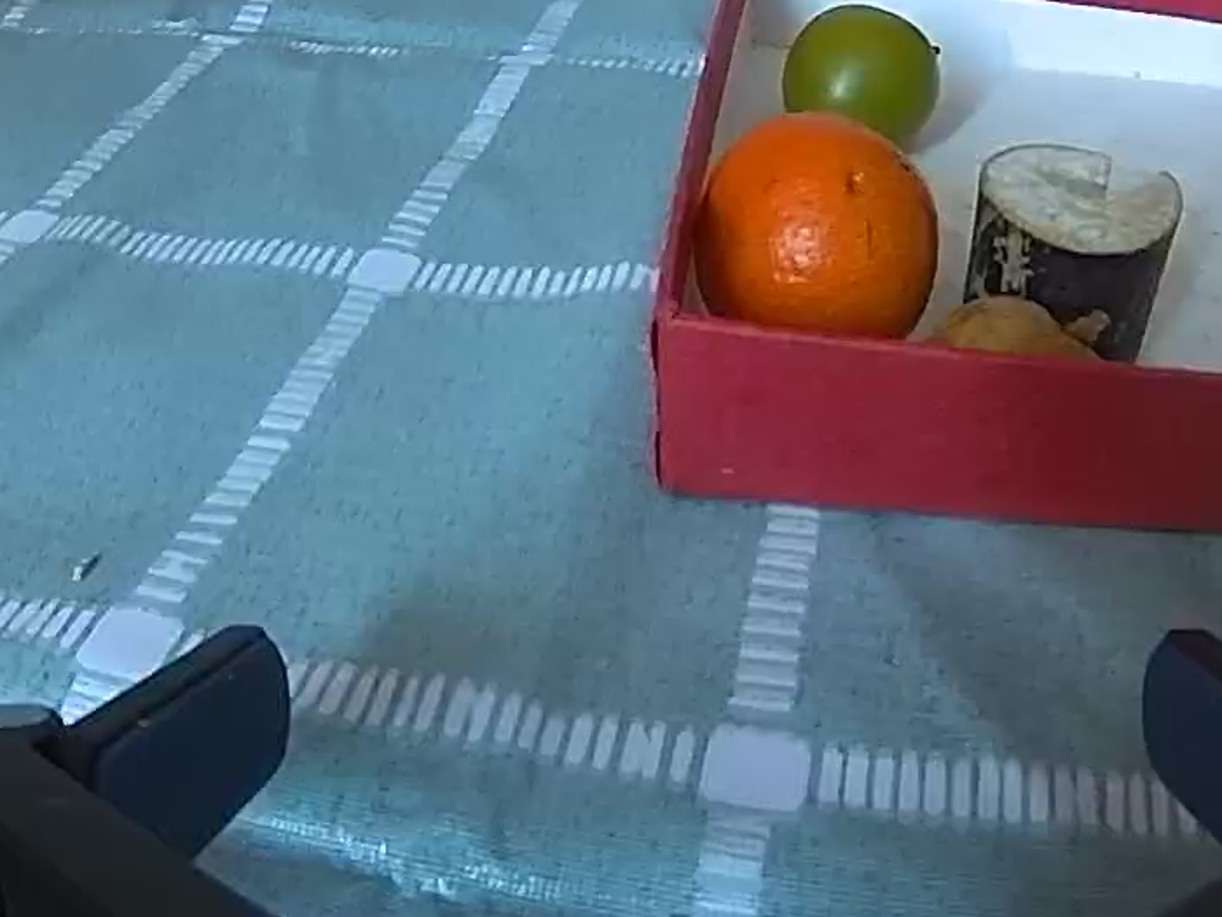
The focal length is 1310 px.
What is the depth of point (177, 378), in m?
0.221
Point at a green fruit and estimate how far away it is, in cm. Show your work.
Position in the image: (863, 63)
Edges: (791, 46), (938, 91)
Span in the image = sqrt((938 - 791)^2 + (91 - 46)^2) = 154 px
Physical span ≈ 3.4 cm
Distance from the camera = focal length * physical span / span in the image = 1310 * 3.4 / 154 = 28.9 cm
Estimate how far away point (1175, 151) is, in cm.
30.1
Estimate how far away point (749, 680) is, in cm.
17.1
